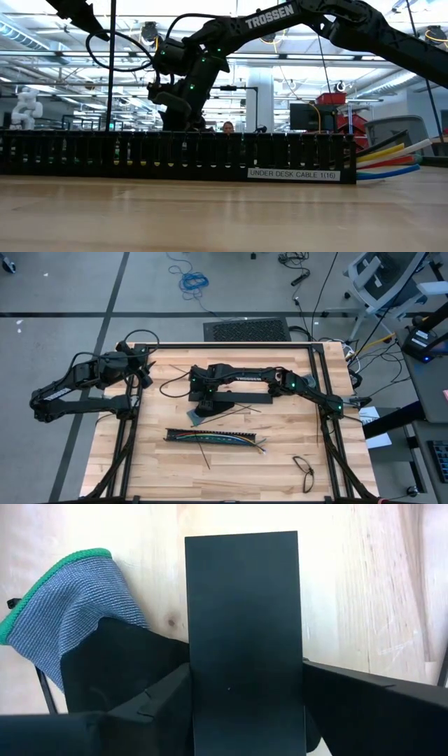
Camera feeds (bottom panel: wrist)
[request] Does the camera see the flat black slab at pixel (x=243, y=609) from a shorter distance than the green cuff at pixel (x=92, y=553)? Reply YES or NO.
[reply] YES
[request] Camera distance of point (x=272, y=583)? Measure in cm.
[reply] About 9.5 cm
[request] For this image, determine the depth of point (x=260, y=665). Measure in cm.
[reply] About 9.7 cm
